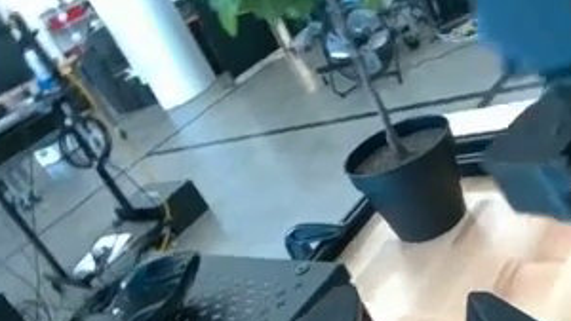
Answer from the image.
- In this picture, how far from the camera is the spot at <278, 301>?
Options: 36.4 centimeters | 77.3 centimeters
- 36.4 centimeters
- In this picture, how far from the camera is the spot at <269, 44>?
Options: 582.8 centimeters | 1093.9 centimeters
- 582.8 centimeters
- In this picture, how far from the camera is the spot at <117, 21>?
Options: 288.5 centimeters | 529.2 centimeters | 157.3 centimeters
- 529.2 centimeters
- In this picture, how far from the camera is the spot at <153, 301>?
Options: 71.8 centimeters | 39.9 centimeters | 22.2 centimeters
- 39.9 centimeters
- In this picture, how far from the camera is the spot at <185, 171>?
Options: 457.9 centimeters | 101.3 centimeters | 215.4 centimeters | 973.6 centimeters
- 457.9 centimeters
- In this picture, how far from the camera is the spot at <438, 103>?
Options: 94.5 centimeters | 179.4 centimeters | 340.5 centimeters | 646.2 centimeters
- 340.5 centimeters
